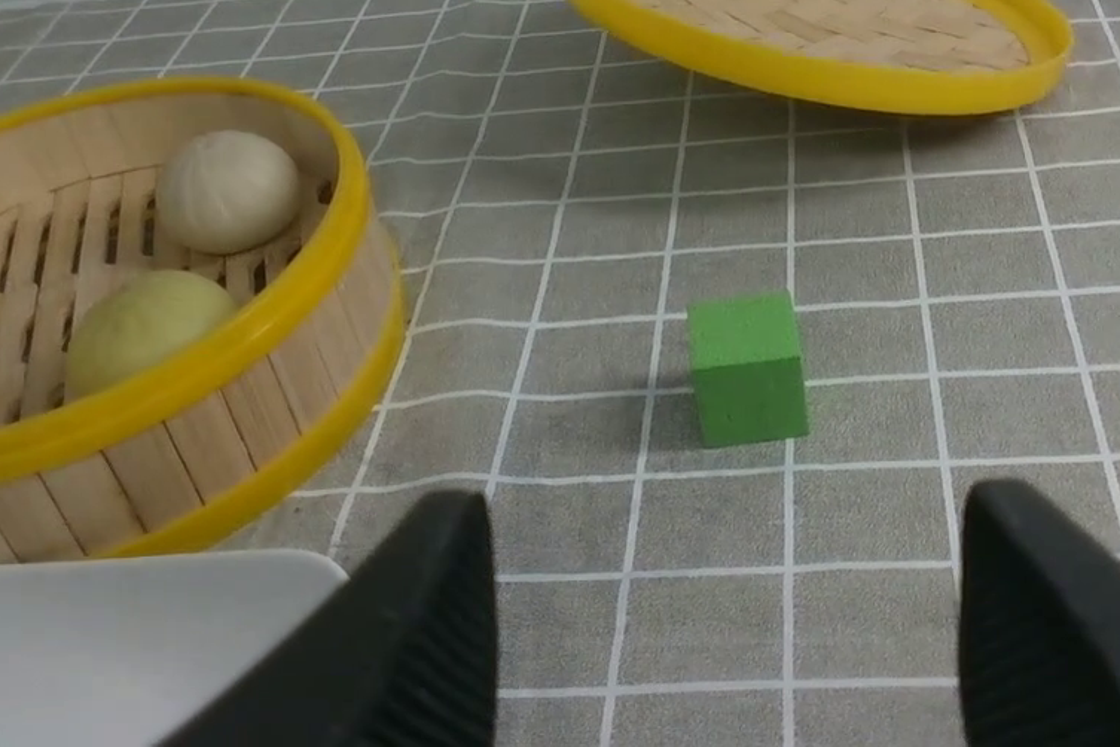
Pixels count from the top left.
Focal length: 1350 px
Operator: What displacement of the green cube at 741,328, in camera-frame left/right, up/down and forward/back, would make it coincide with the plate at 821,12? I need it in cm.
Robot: right by 4.8 cm / up by 13.3 cm / forward by 20.0 cm
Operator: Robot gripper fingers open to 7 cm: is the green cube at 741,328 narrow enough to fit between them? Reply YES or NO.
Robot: YES
